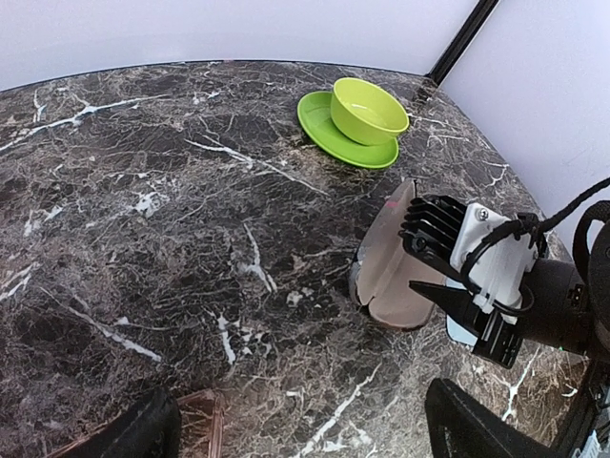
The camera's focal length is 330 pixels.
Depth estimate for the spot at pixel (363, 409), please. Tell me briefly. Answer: It's 9.5 inches away.
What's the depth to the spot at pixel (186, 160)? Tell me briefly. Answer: Somewhere near 12.7 inches.
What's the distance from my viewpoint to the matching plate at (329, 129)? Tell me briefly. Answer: Estimated at 16.4 inches.
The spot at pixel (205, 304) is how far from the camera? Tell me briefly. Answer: Depth: 9.9 inches.
